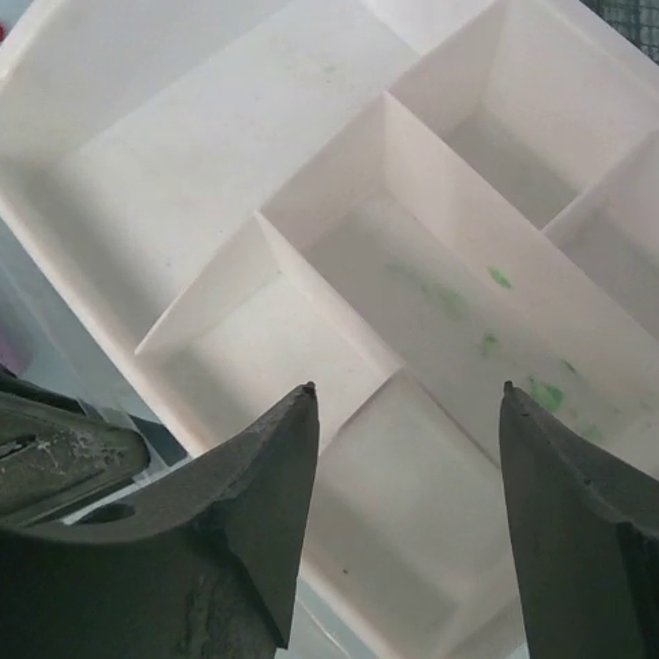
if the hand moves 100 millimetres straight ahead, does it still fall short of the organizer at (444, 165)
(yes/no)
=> no
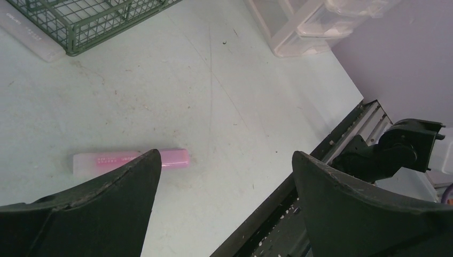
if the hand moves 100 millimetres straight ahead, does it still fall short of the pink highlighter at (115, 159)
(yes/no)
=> no
